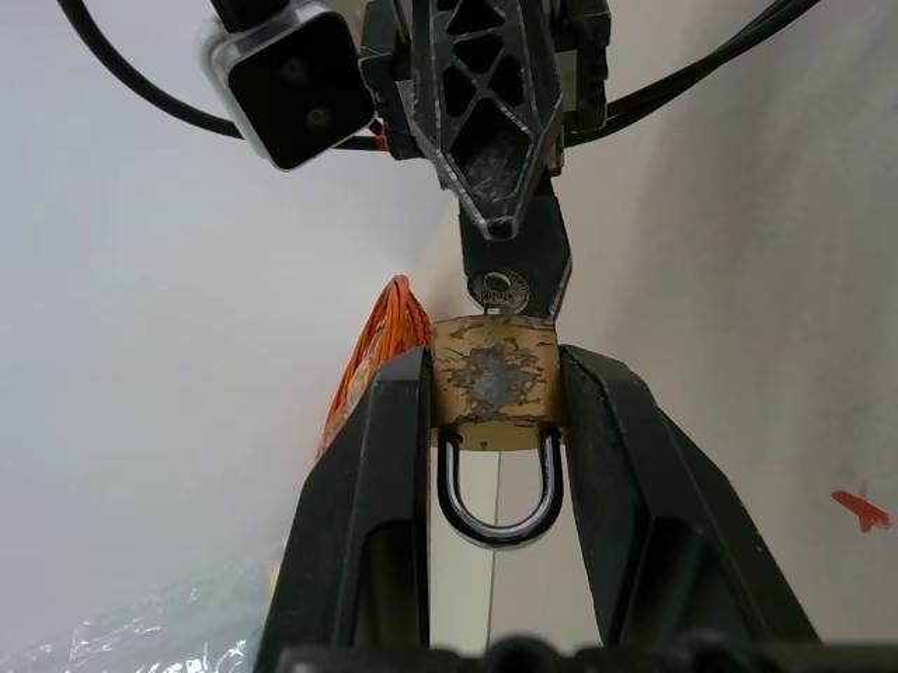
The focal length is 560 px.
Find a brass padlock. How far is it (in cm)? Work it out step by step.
Pixel: (497, 365)
Edges: (496, 314), (500, 450)
Size in the image = sqrt((500 - 496)^2 + (450 - 314)^2) = 136 px
Physical size: about 2.4 cm
Distance = focal length * physical size / size in the image = 560 * 2.4 / 136 = 9.9 cm
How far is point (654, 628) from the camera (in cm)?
6.6
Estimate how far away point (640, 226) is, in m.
0.28
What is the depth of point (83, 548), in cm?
55.4
